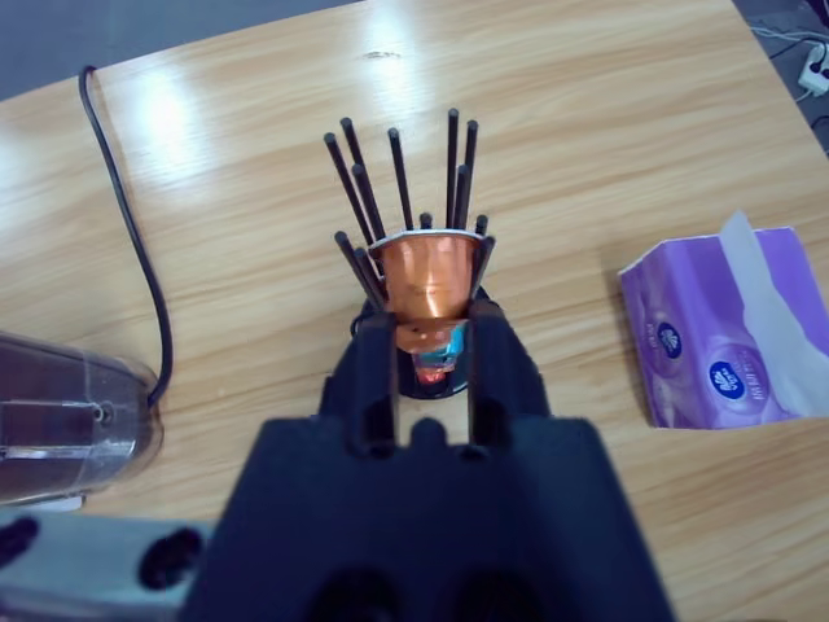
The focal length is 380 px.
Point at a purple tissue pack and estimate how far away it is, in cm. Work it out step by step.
Pixel: (726, 332)
Edges: (711, 237), (751, 425)
Span in the image = √((751 − 711)² + (425 − 237)²) = 192 px
Actual span ≈ 11.8 cm
Depth = focal length × actual span / span in the image = 380 × 11.8 / 192 = 23.4 cm
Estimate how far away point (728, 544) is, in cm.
26.5
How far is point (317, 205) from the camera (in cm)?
33.4
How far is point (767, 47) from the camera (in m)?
1.313
